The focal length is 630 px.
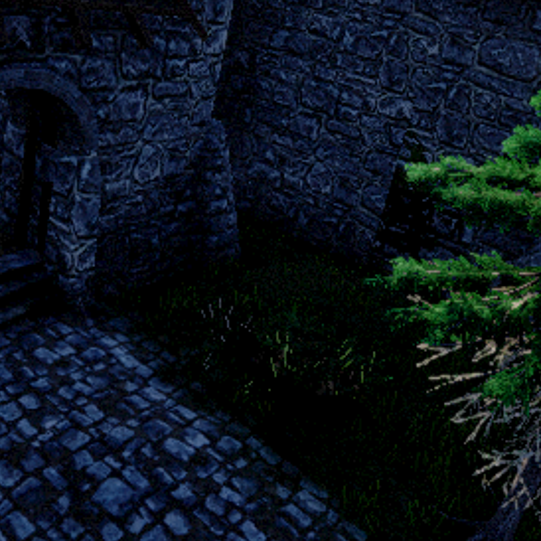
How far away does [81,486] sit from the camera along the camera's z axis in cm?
810

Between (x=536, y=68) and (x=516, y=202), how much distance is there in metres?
8.85

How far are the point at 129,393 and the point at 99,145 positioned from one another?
13.3ft

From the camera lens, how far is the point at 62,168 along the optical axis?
1063 cm

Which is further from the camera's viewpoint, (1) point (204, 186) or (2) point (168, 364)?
(1) point (204, 186)

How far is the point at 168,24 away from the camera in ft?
34.4

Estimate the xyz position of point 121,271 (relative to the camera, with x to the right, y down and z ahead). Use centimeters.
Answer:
(-287, -7, 1217)

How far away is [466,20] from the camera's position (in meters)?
13.5

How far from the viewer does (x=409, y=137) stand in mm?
15075

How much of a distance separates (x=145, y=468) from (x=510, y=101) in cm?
1054

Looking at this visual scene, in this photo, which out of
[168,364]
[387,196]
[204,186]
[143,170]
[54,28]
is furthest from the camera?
[387,196]

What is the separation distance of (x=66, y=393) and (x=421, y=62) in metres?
10.5

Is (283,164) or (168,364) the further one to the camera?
(283,164)

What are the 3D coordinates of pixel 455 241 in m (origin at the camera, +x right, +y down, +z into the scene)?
(4.34, -0.81, 15.25)

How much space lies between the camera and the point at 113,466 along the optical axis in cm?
841

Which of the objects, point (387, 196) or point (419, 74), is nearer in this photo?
point (419, 74)

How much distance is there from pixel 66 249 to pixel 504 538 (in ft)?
25.5

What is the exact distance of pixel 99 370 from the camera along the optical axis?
10116mm

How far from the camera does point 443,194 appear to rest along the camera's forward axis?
228 inches

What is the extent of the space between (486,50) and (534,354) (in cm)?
1001

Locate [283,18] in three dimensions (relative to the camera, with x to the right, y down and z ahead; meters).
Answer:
(0.34, -6.77, 15.96)

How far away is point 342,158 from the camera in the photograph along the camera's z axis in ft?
53.2

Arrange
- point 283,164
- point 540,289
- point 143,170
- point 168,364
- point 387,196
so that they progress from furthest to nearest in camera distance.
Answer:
point 283,164, point 387,196, point 143,170, point 168,364, point 540,289
